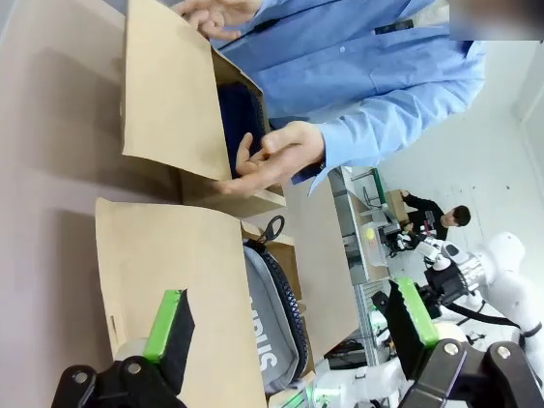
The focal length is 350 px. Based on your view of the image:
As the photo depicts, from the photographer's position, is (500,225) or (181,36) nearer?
(181,36)

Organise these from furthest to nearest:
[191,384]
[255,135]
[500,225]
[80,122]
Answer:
[500,225], [255,135], [80,122], [191,384]

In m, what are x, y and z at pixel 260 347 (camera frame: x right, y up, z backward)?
(-0.016, -0.194, -0.448)

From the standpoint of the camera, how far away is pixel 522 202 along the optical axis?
2998 millimetres

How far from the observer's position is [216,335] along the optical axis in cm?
34.2

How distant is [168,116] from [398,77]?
51.3 cm

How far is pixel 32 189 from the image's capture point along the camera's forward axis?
0.28 m

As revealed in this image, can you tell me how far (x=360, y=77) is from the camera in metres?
0.69

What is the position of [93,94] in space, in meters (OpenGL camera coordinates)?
(-0.217, 0.133, -0.374)

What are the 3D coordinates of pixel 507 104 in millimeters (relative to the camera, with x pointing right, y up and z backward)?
(2603, 1090, -3150)

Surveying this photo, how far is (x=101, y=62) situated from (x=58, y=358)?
0.35 metres

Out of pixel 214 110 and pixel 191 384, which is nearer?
pixel 191 384

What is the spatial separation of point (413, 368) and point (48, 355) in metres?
0.29

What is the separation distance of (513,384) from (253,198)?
0.46m

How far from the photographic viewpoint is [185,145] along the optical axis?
36.7 cm

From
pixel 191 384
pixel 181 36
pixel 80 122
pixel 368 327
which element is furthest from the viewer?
pixel 368 327

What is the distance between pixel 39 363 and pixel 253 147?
1.491ft

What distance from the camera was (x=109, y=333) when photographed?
250 millimetres

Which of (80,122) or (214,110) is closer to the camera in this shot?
(80,122)

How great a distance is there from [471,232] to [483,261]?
2.96 m

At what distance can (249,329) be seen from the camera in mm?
397

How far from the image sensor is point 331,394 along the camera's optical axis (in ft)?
3.17

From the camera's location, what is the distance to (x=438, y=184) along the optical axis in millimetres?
3406
